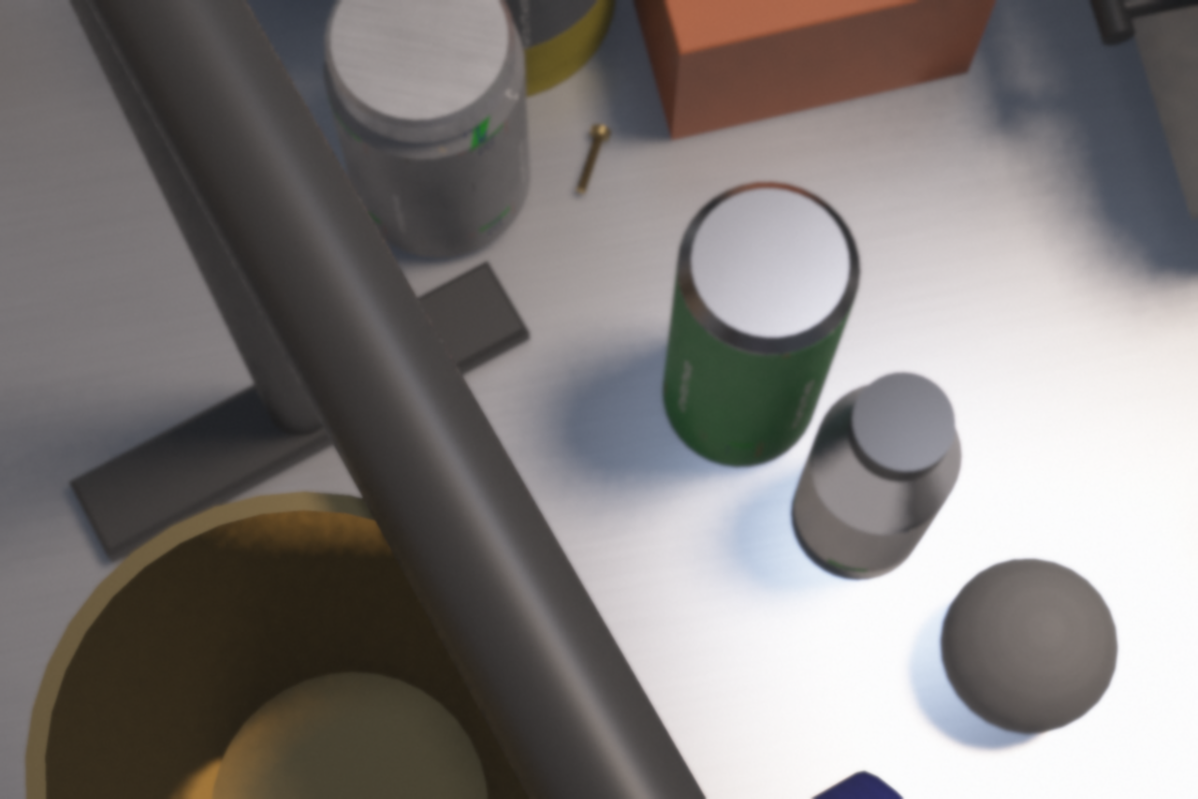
The distance between the camera and the can at x=756, y=321 comes out to 24.9 in.
The distance separating the ball at x=1029, y=645 and the bolt at x=593, y=152 is roughly 9.2 in.
Of the jar at x=430, y=118 and the bolt at x=593, y=152, the one sitting further away is the bolt.
The range from the camera to the ball at x=1029, y=645 is 27.0 in.
In this photo, of the spot at pixel x=5, y=227 and the spot at pixel x=211, y=245, the more distant one is the spot at pixel x=5, y=227.
The segment joining the can at x=756, y=321 and the jar at x=430, y=118 has a length of 4.7 in.
The distance between the camera and the spot at pixel x=739, y=597 comes out to 29.4 in.
The spot at pixel x=345, y=485 lies at roughly 29.8 in from the camera.
